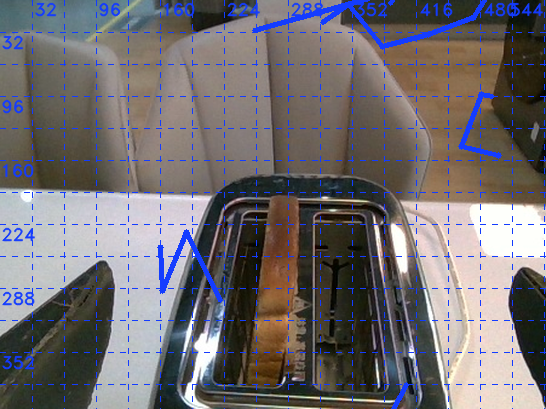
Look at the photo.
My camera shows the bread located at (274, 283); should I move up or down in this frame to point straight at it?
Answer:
Down.
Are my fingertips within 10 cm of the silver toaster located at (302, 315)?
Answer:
No.
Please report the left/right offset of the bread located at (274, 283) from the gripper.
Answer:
Left by 0.7 cm.
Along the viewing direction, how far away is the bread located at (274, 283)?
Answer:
Approx. 25.5 cm.
